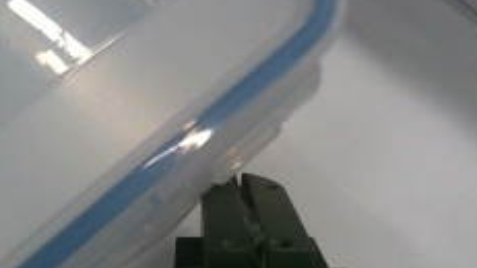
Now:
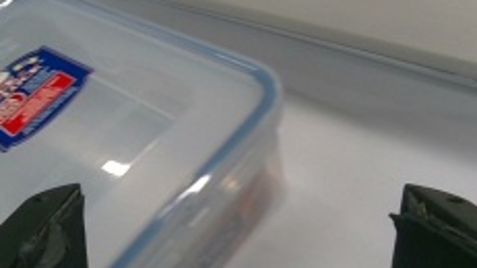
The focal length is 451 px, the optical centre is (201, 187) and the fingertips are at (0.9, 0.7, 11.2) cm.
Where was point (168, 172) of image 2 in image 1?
[137, 101]
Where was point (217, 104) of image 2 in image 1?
out of view
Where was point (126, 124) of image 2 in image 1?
out of view
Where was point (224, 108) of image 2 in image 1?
[243, 8]
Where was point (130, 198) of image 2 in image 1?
[63, 132]
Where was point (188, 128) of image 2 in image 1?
[177, 29]
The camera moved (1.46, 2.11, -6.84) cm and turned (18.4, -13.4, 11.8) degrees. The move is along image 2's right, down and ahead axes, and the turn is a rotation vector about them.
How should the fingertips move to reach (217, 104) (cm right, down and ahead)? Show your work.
Match in image 1: out of view, so can't triangulate
Depth by eye ~ 16.4 cm
Right of the camera = (x - centre x) * depth / focal length = (217 - 201) * 16.4 / 451 = 0.6 cm
Down from the camera = (y - centre y) * depth / focal length = (104 - 187) * 16.4 / 451 = -3.0 cm
Offset = (right, down, depth) - fingertips = (0.6, -3.0, 16.4) - (0.9, 0.7, 11.2) = (-0.3, -3.7, 5.2) cm
Is that point where the fingertips would close? no
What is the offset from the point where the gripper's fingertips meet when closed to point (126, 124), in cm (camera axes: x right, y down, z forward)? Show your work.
Match in image 1: out of view, so can't triangulate
Depth by eye ~ 16.8 cm
Right of the camera = (x - centre x) * depth / focal length = (126 - 201) * 16.8 / 451 = -2.8 cm
Down from the camera = (y - centre y) * depth / focal length = (124 - 187) * 16.8 / 451 = -2.3 cm
Offset = (right, down, depth) - fingertips = (-2.8, -2.3, 16.8) - (0.9, 0.7, 11.2) = (-3.7, -3.0, 5.6) cm
Is that point where the fingertips would close? no
